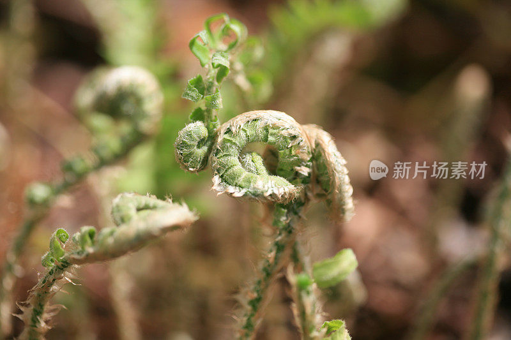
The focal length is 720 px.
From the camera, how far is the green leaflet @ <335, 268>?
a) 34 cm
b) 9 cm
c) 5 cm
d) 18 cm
d
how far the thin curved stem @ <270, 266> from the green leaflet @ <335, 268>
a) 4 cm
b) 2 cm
b
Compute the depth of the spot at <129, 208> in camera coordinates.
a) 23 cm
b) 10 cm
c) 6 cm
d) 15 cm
d
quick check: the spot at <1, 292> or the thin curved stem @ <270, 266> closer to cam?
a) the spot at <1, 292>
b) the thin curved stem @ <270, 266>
b
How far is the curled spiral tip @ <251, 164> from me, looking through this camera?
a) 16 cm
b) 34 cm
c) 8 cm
a
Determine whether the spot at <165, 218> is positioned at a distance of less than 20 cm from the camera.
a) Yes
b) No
a
